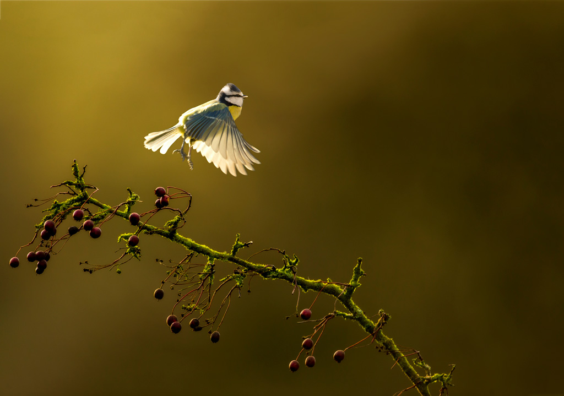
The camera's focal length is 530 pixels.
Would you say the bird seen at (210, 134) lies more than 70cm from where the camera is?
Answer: No.
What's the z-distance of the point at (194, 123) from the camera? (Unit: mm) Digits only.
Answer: 522
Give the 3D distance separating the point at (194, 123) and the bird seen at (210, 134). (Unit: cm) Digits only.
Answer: 1.9
